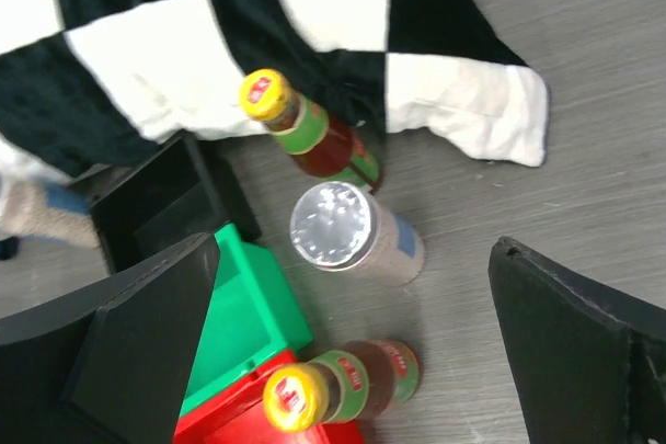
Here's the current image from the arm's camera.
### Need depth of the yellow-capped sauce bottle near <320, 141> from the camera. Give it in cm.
Approximately 34.9 centimeters.

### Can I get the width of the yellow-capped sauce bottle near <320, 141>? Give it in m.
About 0.042 meters across.

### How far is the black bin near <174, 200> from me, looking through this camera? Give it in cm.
Roughly 53.9 centimeters from the viewpoint.

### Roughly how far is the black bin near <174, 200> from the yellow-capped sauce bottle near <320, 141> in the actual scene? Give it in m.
Approximately 0.267 meters.

